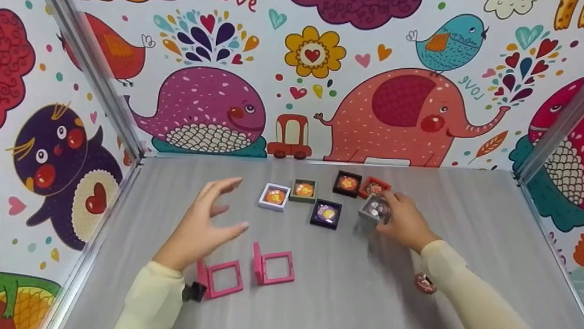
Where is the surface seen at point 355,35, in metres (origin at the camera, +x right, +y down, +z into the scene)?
(0.144, -0.287, 0.719)

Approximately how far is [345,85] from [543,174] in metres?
0.66

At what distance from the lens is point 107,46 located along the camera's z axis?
80.5 cm

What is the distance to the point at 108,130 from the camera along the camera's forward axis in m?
0.93

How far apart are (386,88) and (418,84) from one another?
0.08 m

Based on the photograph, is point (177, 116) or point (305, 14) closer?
point (305, 14)

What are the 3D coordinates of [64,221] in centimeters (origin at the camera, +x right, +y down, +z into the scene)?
(-52.2, 13.1, 78.2)

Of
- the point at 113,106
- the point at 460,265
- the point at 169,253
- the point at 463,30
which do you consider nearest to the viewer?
the point at 169,253

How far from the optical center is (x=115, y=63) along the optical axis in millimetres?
836

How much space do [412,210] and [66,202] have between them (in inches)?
30.97

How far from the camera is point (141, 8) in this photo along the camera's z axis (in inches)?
28.84

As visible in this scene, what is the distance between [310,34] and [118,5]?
416 millimetres

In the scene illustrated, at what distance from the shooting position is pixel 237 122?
936 millimetres

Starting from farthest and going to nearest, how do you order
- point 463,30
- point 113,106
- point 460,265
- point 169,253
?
point 113,106 > point 463,30 > point 460,265 > point 169,253

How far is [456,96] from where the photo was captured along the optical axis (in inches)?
31.71

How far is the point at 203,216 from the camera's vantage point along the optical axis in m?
0.52

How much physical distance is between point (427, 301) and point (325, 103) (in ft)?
1.77

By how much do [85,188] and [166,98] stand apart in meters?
0.30

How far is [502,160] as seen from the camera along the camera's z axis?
3.106 feet

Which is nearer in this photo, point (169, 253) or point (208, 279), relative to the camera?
point (169, 253)

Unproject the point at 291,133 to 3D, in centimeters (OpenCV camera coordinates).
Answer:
(0.0, -9.0, 94.6)

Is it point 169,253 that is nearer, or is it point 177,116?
point 169,253

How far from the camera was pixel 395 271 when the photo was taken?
0.74 m
